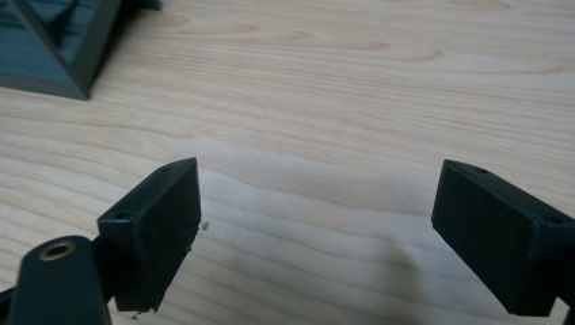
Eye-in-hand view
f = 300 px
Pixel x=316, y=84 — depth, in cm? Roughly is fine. The depth is 16 cm.
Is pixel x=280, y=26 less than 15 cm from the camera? no
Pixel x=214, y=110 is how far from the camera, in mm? Pixel x=214, y=110 sits about 154 mm away.
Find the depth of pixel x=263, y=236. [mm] Pixel x=263, y=236 sits about 116 mm away.
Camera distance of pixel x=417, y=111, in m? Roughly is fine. It's roughly 0.15 m from the lens.
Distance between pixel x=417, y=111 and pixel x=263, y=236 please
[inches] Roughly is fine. It comes to 4 in.
